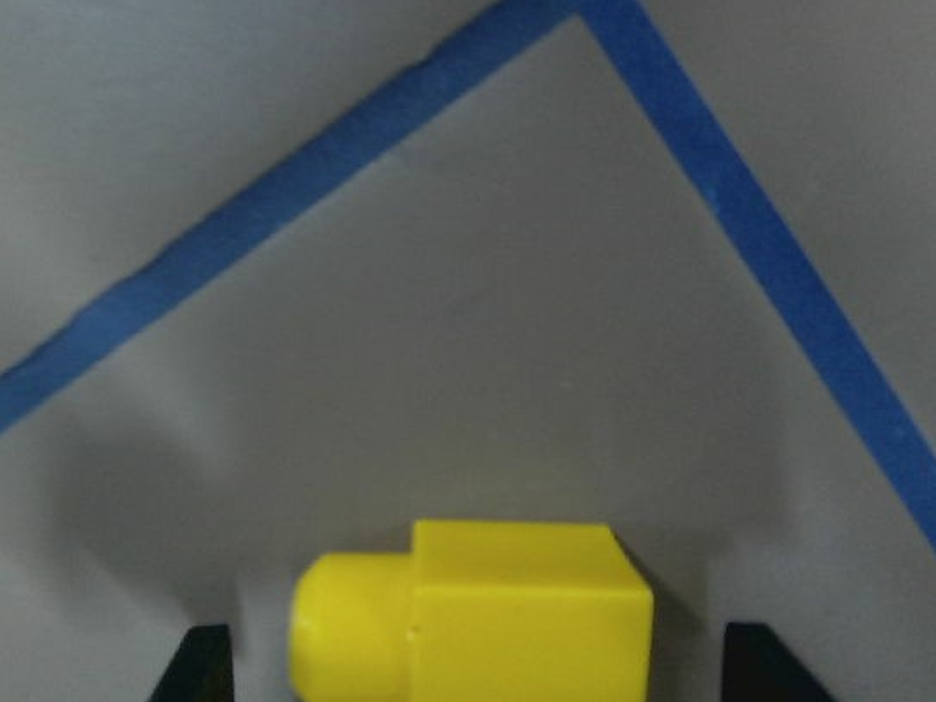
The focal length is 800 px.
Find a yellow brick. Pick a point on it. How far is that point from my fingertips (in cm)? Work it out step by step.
Where the fingertips would meet: pixel (481, 636), depth ≈ 16.0 cm
Yellow brick: pixel (491, 638), depth ≈ 12.7 cm
Forward = object depth - fingertip depth = 12.7 - 16.0 = -3.3 cm
Right of the fingertips ≈ -0.1 cm
Down from the fingertips ≈ -1.1 cm
Straight-line distance = √(forward² + right² + down²) = √((-3.3)² + (-0.1)² + (-1.1)²) = 3.5 cm
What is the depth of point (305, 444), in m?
0.157
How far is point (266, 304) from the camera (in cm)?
15.3
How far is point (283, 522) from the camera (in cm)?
15.8
